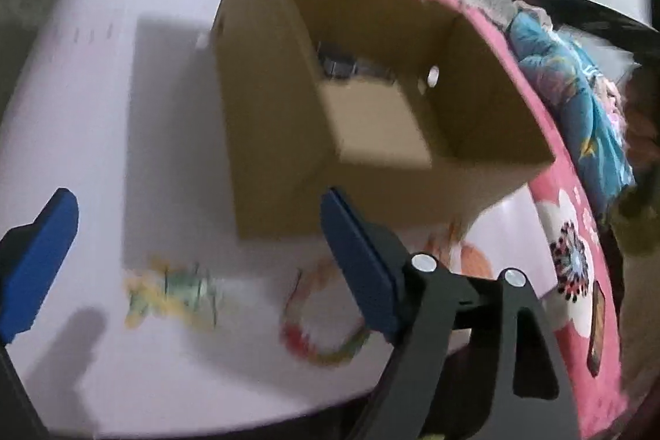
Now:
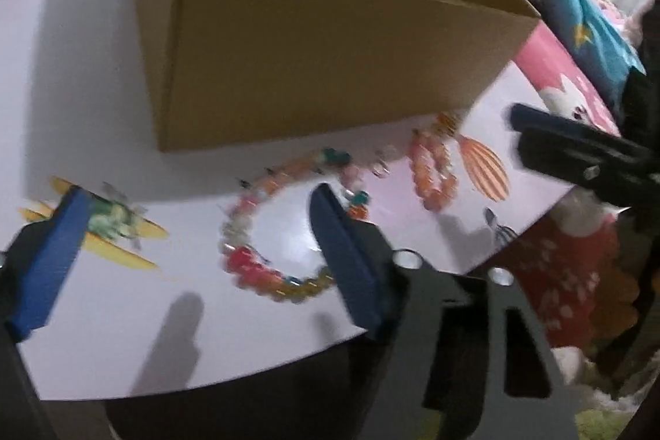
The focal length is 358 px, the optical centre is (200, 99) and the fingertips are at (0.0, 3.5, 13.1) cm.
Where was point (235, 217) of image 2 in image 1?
[292, 299]
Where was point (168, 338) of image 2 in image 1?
[226, 387]
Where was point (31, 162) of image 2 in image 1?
[128, 235]
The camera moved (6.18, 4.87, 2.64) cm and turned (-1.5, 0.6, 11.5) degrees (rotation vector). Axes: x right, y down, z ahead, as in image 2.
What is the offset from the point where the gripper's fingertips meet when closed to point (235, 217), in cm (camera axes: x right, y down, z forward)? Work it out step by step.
Same point in image 1: (292, 299)
Lens distortion: too large to triangulate
Depth ≈ 17.5 cm
Right of the camera ≈ 1.8 cm
Down from the camera ≈ 6.0 cm
From the fingertips = (right, down, depth) - fingertips = (1.8, 6.0, 17.5) - (0.0, 3.5, 13.1) = (1.8, 2.5, 4.4) cm
Between the fingers? no
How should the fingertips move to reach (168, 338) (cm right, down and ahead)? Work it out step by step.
Same point in image 1: (226, 387)
Lens distortion: too large to triangulate
Depth ≈ 13.1 cm
Right of the camera ≈ -1.4 cm
Down from the camera ≈ 10.4 cm
From the fingertips = (right, down, depth) - fingertips = (-1.4, 10.4, 13.1) - (0.0, 3.5, 13.1) = (-1.4, 6.9, 0.0) cm
Between the fingers? no
